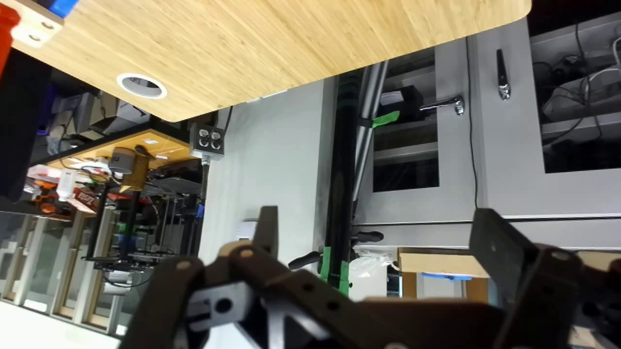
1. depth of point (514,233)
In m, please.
approx. 0.131 m
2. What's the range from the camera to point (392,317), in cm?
approx. 8.8 cm
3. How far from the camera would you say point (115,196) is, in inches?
approx. 84.2 in
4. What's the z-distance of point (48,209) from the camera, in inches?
approx. 88.5 in
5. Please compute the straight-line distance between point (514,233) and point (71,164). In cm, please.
approx. 204.8 cm
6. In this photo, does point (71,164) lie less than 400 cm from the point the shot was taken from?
yes
